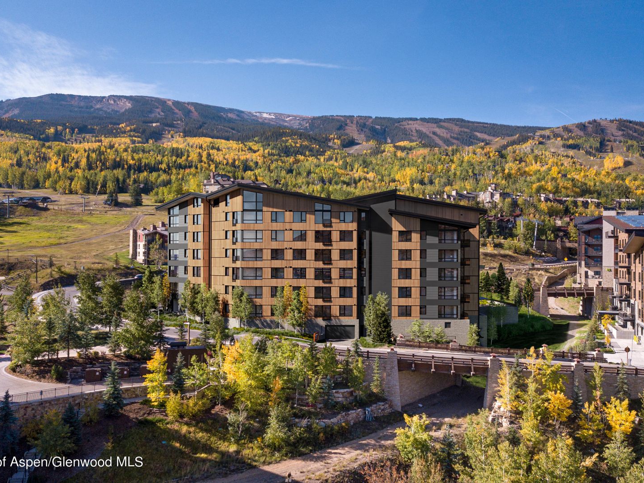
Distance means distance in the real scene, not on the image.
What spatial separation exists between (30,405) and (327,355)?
21577 millimetres

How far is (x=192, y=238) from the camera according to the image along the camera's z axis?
6536 cm

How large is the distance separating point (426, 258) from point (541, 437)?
25641 millimetres

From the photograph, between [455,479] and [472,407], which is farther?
[472,407]

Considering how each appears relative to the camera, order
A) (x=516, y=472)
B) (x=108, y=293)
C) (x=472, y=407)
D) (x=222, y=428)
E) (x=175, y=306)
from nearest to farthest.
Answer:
1. (x=516, y=472)
2. (x=222, y=428)
3. (x=472, y=407)
4. (x=108, y=293)
5. (x=175, y=306)

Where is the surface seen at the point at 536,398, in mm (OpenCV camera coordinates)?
(16187, 11816, 38363)

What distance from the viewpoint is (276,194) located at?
58.4m

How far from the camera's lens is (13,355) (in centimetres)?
3928

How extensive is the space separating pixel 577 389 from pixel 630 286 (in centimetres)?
3015

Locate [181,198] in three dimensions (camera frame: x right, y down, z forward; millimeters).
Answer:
(-18176, -5579, 65996)

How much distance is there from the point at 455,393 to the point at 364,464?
57.2 ft

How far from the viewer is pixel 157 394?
3664 cm

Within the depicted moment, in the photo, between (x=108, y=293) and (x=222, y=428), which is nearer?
(x=222, y=428)

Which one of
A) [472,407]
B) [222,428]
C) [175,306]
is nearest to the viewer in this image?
[222,428]

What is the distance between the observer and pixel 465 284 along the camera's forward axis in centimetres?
6201

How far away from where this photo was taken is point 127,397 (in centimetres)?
3756

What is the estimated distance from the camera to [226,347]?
40.8 m

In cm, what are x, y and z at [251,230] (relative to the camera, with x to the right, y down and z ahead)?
(-822, -132, 5924)

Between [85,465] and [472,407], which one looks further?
[472,407]

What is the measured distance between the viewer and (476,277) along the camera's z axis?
2461 inches

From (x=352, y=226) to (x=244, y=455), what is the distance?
98.0 feet

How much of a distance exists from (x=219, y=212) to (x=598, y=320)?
2189 inches

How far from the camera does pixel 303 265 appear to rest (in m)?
59.0
